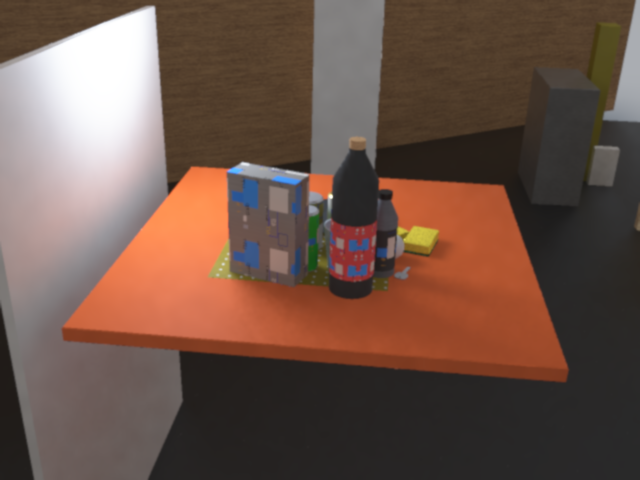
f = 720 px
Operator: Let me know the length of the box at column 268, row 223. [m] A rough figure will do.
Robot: 0.2 metres
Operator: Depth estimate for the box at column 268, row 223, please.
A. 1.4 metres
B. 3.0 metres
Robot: A
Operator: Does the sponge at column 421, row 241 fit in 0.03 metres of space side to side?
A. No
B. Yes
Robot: A
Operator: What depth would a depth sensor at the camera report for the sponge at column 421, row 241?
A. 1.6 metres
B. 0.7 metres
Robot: A
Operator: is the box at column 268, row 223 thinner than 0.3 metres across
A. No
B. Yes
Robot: B
